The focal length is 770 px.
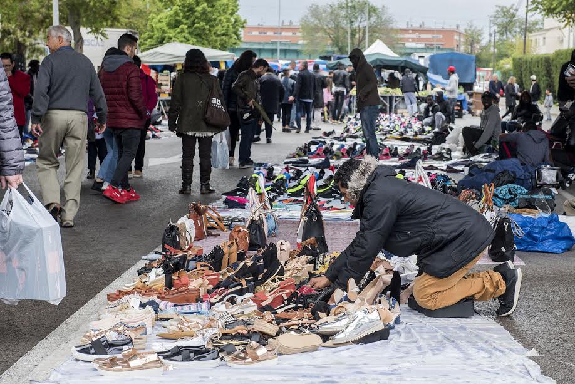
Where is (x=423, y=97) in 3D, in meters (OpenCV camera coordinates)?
(5.95, -4.15, 33.75)

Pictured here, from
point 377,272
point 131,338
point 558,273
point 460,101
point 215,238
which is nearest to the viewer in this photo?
point 131,338

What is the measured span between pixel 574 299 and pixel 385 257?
163 centimetres

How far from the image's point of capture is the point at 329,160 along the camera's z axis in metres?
13.6

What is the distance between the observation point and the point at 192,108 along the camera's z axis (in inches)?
423

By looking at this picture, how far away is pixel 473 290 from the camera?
209 inches

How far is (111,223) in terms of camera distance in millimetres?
8984

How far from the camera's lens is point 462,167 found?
14281 mm

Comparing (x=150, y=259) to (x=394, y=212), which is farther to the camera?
(x=150, y=259)

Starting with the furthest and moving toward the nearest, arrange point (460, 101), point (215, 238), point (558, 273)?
1. point (460, 101)
2. point (215, 238)
3. point (558, 273)

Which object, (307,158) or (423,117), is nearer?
(307,158)

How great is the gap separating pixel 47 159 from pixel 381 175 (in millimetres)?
4818

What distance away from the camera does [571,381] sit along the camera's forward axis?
13.9 ft

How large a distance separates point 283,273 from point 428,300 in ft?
3.97

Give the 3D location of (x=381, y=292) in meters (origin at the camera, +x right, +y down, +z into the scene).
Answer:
(0.66, 0.71, 5.42)

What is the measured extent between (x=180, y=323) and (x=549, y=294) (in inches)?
120

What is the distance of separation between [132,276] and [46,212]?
172cm

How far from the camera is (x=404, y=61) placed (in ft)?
111

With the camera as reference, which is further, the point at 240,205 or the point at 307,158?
the point at 307,158

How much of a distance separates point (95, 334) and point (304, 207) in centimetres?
358

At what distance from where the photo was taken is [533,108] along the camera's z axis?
15.9 m

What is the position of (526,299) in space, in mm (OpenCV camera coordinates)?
(1867, 842, 6008)

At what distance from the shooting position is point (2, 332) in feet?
16.5
